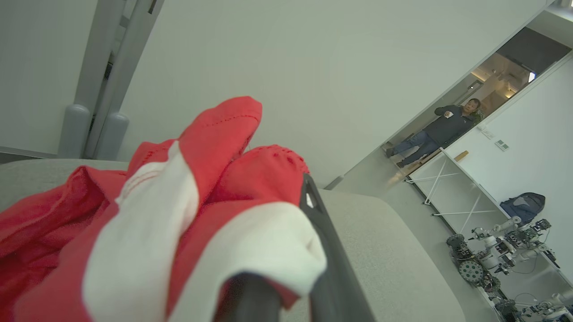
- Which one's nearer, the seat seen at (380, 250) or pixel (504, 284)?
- The seat seen at (380, 250) is the nearer one.
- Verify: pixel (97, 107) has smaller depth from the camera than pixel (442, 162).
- yes
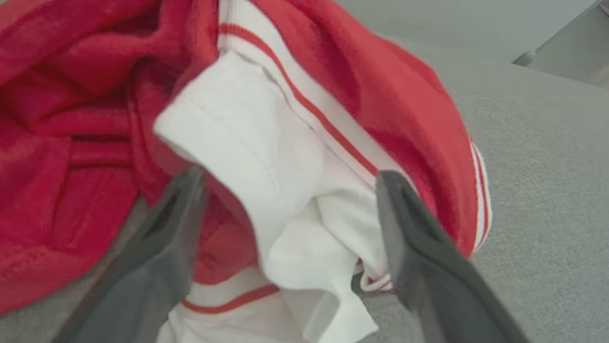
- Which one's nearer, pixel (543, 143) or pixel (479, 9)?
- Pixel (543, 143) is the nearer one.
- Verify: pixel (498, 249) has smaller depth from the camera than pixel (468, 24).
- yes
